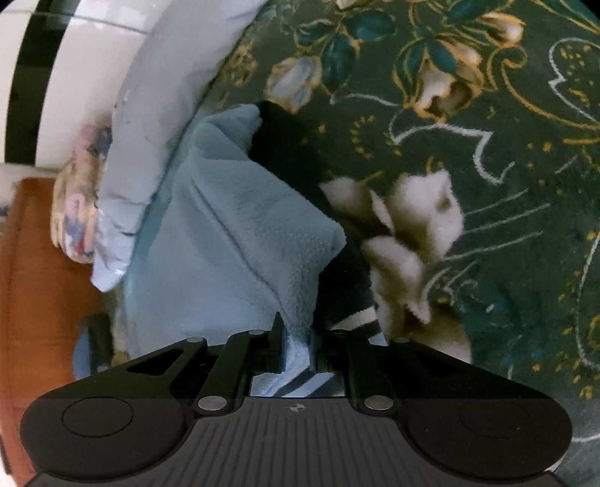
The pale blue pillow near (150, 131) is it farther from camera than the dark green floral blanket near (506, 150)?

Yes

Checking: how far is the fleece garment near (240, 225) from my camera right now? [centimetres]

The camera is 13.7 cm from the fleece garment near (240, 225).

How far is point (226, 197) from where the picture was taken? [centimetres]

About 14.4 cm.

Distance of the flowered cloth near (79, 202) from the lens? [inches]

About 33.4 in.

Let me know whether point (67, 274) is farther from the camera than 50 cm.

Yes

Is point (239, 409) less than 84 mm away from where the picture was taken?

Yes

